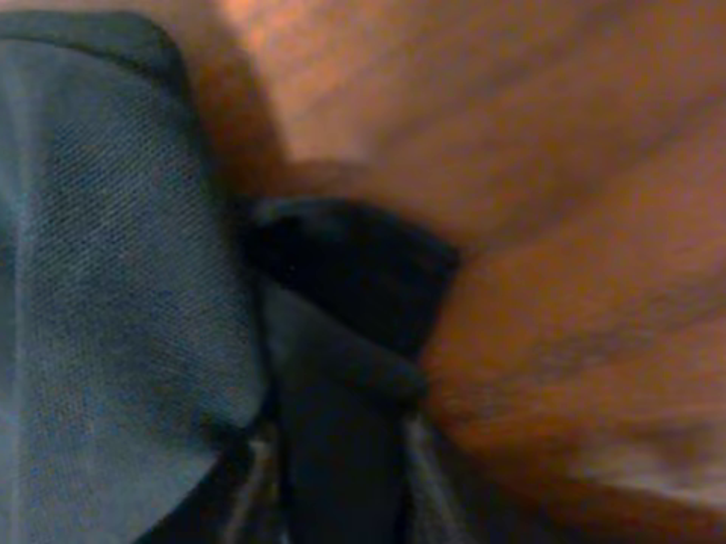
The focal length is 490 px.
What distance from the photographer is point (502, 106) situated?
8.3 centimetres

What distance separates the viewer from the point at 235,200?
3.99 inches

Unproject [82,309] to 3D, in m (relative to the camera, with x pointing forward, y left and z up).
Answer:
(0.098, 0.058, -0.008)

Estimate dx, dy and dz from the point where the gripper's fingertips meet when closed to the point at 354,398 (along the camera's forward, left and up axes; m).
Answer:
(0.002, -0.003, 0.010)

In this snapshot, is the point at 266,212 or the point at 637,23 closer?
the point at 637,23

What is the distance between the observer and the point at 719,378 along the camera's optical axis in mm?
80

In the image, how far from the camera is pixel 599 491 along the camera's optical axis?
0.292 feet

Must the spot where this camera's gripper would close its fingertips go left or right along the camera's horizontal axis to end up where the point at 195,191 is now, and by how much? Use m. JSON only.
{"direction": "left", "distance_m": 0.028}

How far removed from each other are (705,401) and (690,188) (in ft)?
0.113

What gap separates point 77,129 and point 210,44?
0.105 ft

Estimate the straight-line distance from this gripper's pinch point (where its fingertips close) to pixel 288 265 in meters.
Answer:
0.037

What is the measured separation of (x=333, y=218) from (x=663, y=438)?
0.068 metres

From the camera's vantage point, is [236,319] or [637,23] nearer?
[637,23]

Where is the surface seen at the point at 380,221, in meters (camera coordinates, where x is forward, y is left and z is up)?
(0.091, -0.003, 0.009)

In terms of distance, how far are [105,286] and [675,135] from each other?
4.10 inches

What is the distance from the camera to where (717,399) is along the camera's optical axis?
0.264 feet

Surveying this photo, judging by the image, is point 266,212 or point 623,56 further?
point 266,212

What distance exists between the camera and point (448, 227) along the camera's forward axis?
9.0cm

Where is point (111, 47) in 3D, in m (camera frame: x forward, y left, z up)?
(0.097, 0.051, 0.046)

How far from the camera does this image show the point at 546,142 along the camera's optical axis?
3.22 inches

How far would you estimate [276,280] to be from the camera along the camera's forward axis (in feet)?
0.324

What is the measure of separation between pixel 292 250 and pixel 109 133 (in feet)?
0.141

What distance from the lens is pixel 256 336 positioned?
0.317ft

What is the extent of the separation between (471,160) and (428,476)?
5.2 centimetres
